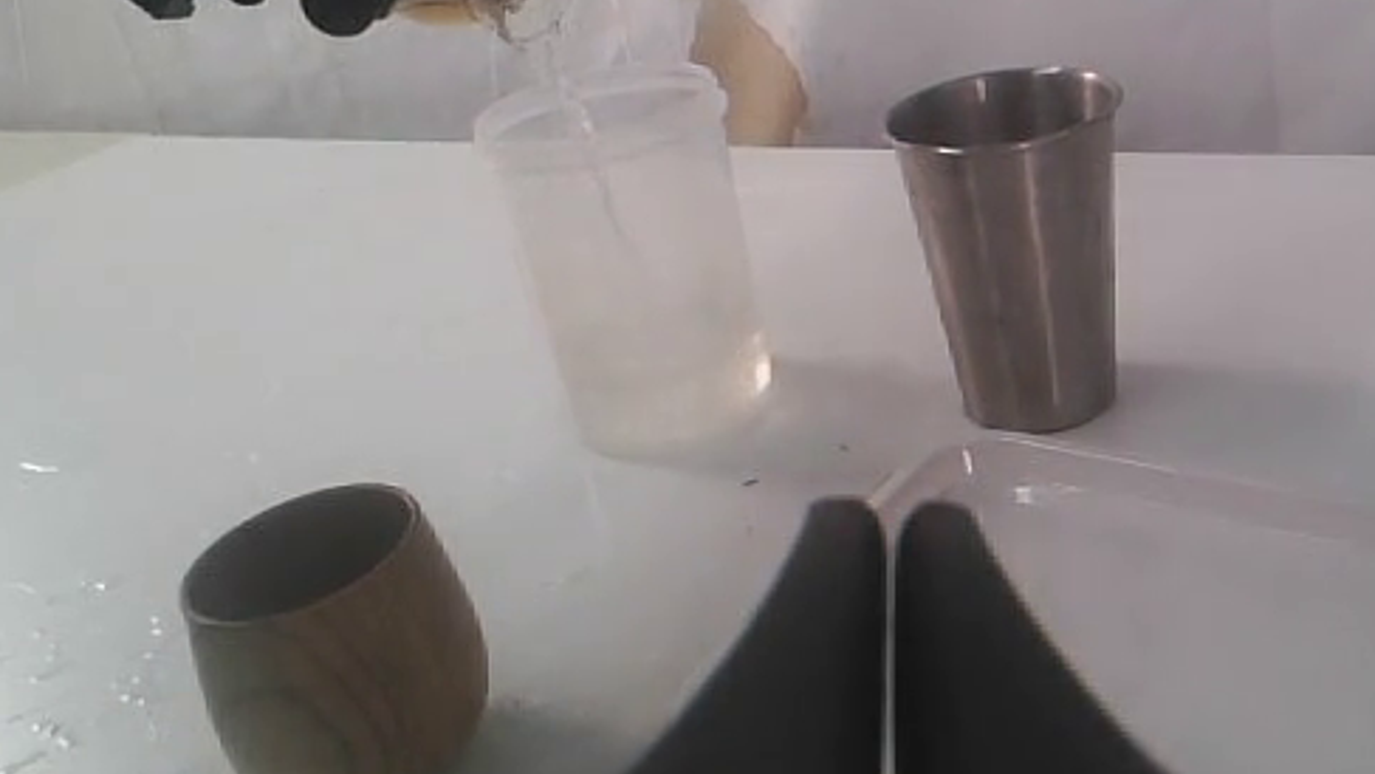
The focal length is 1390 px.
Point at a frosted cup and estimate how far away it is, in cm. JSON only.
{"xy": [611, 162], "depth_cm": 51.5}
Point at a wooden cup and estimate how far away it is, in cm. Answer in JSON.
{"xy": [343, 662], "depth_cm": 37.7}
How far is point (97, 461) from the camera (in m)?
0.671
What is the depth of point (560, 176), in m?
0.516
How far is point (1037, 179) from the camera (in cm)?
47.3
